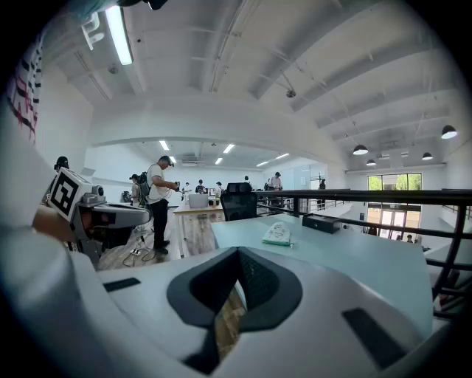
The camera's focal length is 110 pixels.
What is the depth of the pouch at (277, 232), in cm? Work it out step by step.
True span ≈ 13.7 cm
Edge pixels: (266, 231), (290, 235)
Span in pixels = √((290 - 266)² + (235 - 231)²) = 24 px
Depth = focal length · true span / span in pixels = 110 · 13.7 / 24 = 62.8 cm
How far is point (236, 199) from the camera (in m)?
1.512
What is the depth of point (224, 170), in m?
5.565
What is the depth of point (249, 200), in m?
1.549
